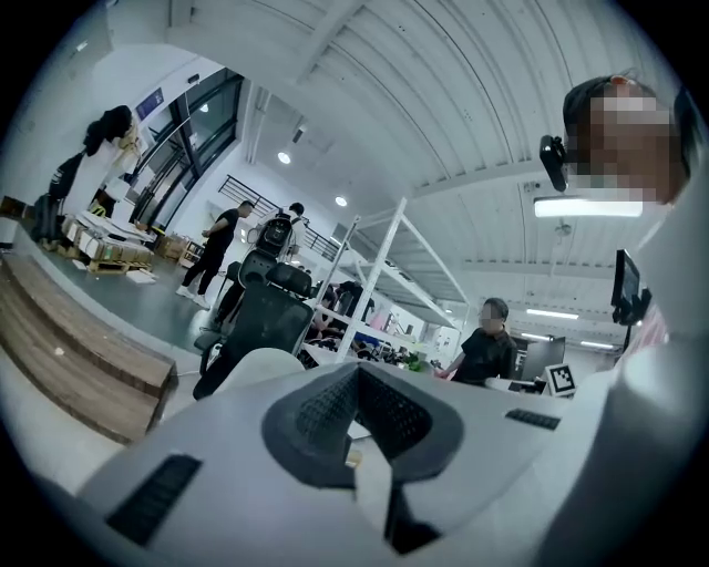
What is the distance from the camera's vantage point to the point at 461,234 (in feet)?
7.71

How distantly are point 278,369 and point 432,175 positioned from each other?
229.1 centimetres

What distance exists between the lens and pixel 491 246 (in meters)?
2.24

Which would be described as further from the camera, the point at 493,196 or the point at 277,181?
the point at 277,181

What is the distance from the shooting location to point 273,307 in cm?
106.7

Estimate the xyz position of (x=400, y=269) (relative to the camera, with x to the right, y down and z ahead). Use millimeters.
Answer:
(583, -161, 2090)

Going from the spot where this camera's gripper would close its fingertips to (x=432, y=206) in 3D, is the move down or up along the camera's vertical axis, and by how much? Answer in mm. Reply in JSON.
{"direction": "up", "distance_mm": 1130}

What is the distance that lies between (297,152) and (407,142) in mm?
4665

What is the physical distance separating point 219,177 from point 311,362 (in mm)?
6679

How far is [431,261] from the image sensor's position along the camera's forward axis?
157.5 cm

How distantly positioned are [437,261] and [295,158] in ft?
18.97

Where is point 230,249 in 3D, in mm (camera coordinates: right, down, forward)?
(-4405, -1153, 5033)

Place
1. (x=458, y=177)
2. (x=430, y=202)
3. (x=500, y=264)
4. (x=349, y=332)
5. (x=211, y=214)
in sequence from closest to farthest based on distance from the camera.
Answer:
(x=349, y=332), (x=458, y=177), (x=430, y=202), (x=500, y=264), (x=211, y=214)

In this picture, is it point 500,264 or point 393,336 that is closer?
point 393,336

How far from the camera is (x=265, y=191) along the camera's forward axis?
5.49m

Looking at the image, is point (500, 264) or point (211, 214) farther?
point (211, 214)

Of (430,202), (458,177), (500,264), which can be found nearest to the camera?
(458,177)

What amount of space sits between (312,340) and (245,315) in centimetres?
78.6

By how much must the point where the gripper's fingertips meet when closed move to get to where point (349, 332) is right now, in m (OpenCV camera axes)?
(-0.040, 0.234, 0.804)

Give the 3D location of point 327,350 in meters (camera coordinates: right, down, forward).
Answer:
(-0.259, 0.639, 1.470)

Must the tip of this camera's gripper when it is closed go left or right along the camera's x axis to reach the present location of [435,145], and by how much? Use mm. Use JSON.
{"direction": "right", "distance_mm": 811}

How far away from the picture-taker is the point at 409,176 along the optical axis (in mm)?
1810

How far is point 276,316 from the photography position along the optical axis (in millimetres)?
1065

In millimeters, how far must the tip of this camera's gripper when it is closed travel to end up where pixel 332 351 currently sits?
1579

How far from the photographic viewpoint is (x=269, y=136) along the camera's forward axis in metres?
3.91

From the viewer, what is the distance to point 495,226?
1853 millimetres

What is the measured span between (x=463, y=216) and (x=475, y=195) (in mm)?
425
